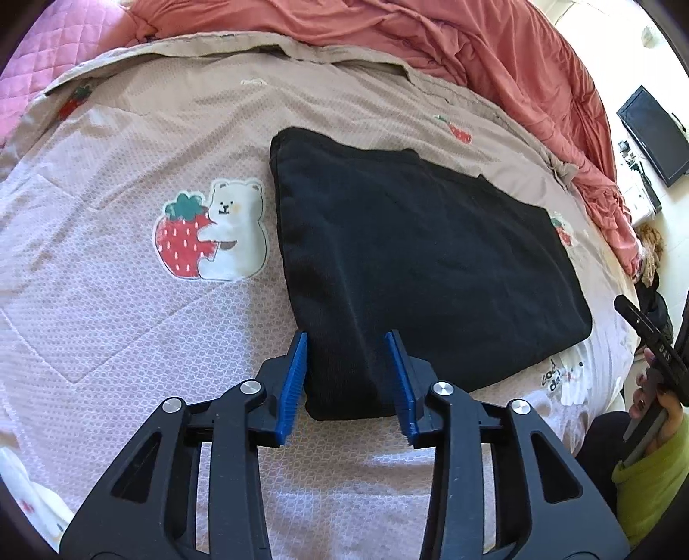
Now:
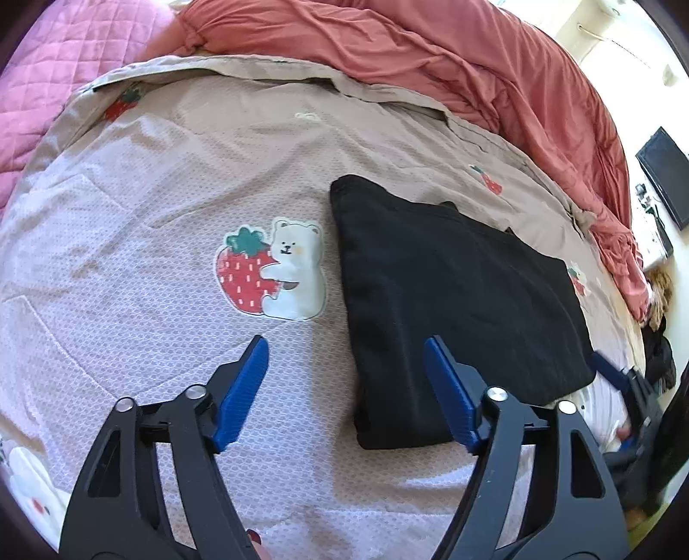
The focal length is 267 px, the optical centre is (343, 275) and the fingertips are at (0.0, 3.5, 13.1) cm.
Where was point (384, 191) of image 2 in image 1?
[330, 140]
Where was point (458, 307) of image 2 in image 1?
[420, 253]
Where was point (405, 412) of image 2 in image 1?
[357, 376]
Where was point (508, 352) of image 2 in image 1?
[487, 302]
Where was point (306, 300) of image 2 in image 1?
[244, 258]
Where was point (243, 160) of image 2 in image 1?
[184, 130]
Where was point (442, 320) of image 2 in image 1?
[402, 267]
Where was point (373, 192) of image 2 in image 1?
[317, 141]
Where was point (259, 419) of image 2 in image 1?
[198, 391]
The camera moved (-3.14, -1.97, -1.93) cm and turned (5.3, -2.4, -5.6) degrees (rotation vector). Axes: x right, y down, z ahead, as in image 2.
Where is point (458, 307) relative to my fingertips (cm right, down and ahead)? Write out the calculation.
Match in image 1: (420, 253)
Lens distortion: too large to triangulate
Depth by eye ≈ 20.4 cm
Right of the camera ≈ 9.5 cm
Down from the camera ≈ 2.6 cm
Offset = (right, down, depth) - fingertips = (9.5, 2.6, 20.4) - (0.0, 3.5, 13.1) = (9.5, -0.9, 7.3) cm
Would the fingertips close on that exact spot? no
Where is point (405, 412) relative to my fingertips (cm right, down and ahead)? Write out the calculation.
Match in image 1: (357, 376)
Lens distortion: too large to triangulate
Depth by eye ≈ 14.7 cm
Right of the camera ≈ 3.8 cm
Down from the camera ≈ 8.5 cm
Offset = (right, down, depth) - fingertips = (3.8, 8.5, 14.7) - (0.0, 3.5, 13.1) = (3.8, 5.0, 1.6) cm
Would the fingertips close on that exact spot? no
